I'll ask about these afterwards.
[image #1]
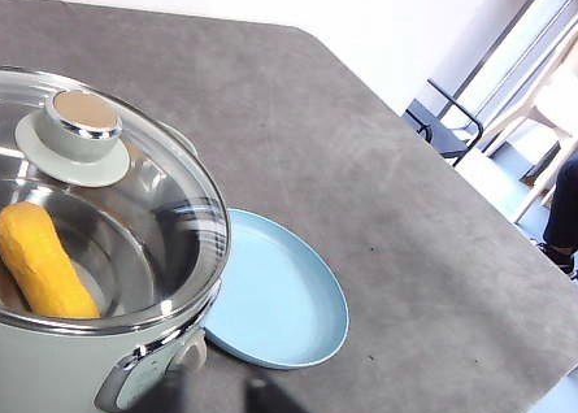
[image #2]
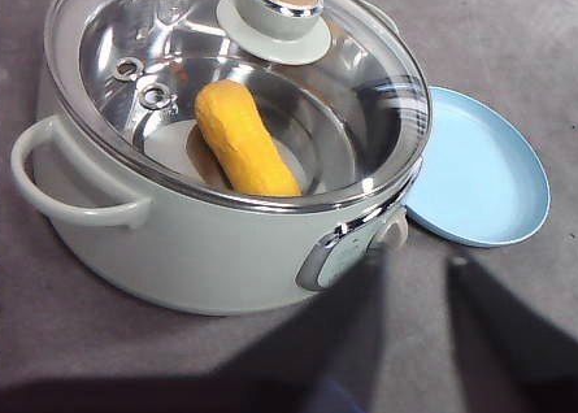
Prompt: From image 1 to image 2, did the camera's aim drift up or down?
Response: down

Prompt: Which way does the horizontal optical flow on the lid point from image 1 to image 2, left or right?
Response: right

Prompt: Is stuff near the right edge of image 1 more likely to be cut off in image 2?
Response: yes

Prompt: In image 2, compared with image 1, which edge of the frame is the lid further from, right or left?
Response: left

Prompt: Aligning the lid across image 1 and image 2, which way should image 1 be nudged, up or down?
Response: up

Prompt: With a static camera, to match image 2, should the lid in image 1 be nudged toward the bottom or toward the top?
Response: toward the top

